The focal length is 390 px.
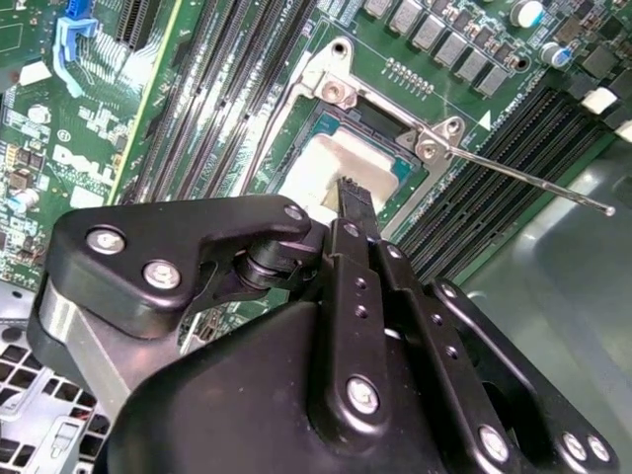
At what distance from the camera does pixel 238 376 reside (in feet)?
0.201

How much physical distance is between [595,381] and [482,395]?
87mm

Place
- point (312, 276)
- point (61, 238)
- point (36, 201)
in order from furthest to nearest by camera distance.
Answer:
1. point (36, 201)
2. point (312, 276)
3. point (61, 238)

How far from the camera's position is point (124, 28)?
0.434ft

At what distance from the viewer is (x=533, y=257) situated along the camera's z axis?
18.1 centimetres

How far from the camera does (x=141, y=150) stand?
0.151m

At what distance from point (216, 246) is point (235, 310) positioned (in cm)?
13.8

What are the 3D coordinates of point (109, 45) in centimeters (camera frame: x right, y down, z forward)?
(-7.7, -7.0, 14.4)

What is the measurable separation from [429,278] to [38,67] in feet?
0.643

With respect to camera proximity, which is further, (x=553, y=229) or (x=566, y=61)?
(x=553, y=229)

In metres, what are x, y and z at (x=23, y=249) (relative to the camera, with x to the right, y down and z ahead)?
(-0.149, 0.008, 0.198)

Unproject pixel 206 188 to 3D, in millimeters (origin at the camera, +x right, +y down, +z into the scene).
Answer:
(-48, -21, 175)

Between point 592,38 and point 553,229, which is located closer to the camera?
point 592,38

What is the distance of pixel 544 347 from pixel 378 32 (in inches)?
5.45

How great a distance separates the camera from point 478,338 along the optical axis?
0.350 feet

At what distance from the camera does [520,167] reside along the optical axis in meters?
0.168

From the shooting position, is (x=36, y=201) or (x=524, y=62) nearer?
(x=524, y=62)

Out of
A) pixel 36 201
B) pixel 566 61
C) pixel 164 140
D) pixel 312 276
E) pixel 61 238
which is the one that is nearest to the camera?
pixel 61 238

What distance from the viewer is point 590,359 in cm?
13.9

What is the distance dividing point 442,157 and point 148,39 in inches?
4.92

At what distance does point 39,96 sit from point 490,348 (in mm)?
186

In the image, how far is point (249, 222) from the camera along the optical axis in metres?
0.100

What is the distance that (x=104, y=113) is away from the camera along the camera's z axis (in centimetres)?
15.8
